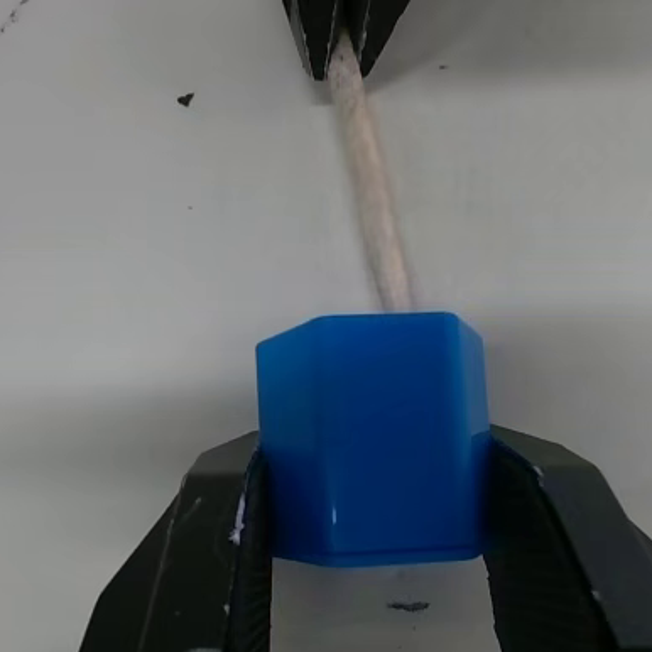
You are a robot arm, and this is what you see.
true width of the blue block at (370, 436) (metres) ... 0.030
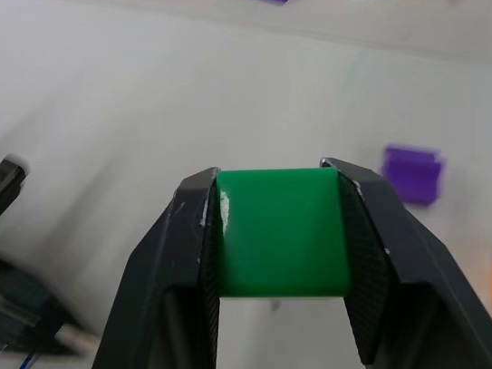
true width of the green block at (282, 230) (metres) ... 0.027
